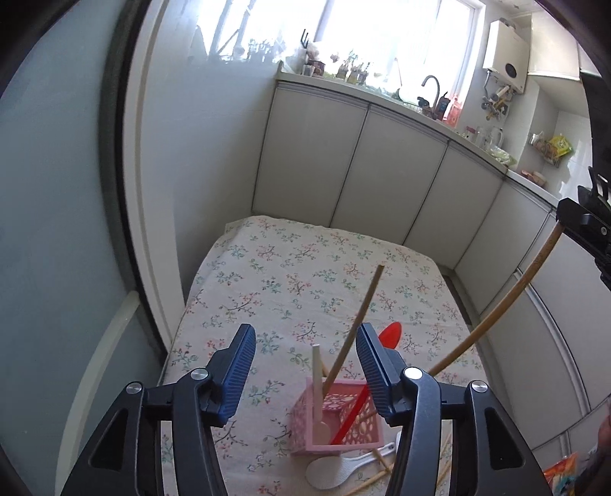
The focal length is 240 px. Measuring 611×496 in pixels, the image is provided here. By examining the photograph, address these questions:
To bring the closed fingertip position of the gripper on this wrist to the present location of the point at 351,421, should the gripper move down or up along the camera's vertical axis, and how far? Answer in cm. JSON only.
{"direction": "down", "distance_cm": 13.8}

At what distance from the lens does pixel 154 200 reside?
18.3 cm

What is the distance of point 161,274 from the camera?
0.233m

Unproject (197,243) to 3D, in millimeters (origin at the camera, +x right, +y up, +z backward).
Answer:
(-310, 70, -616)

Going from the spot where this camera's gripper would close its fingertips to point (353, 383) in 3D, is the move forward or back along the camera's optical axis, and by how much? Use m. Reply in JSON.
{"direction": "forward", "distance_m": 0.092}

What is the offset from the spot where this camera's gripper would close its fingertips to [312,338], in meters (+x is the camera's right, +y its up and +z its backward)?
(0.009, -0.082, -0.248)

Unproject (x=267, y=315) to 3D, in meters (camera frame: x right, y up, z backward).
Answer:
(-0.067, -0.080, -0.391)

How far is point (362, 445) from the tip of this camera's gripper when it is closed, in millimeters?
147

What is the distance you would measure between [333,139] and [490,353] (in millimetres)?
1218

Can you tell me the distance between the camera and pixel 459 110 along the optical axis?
3.613ft

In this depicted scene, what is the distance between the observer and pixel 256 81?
0.586 meters

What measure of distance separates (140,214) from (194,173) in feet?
1.230

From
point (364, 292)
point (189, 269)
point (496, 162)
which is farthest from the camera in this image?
point (496, 162)

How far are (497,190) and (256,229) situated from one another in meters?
1.235

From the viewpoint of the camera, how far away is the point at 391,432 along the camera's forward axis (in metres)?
0.269

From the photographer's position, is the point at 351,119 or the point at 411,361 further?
the point at 351,119

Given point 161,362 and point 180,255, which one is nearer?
point 161,362

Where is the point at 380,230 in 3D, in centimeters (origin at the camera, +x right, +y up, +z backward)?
(37.5, 19.2, -114.8)

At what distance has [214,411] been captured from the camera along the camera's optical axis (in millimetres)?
63

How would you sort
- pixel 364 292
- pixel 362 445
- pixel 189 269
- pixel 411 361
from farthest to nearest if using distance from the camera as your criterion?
1. pixel 189 269
2. pixel 364 292
3. pixel 411 361
4. pixel 362 445

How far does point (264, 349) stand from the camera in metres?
0.336

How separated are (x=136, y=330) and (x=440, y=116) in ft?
6.012

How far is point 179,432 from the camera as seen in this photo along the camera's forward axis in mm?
46

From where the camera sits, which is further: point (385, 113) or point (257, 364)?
point (385, 113)

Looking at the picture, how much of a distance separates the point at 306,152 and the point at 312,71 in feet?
1.927

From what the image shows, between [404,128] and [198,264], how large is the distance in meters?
0.976

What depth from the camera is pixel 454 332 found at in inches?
18.44
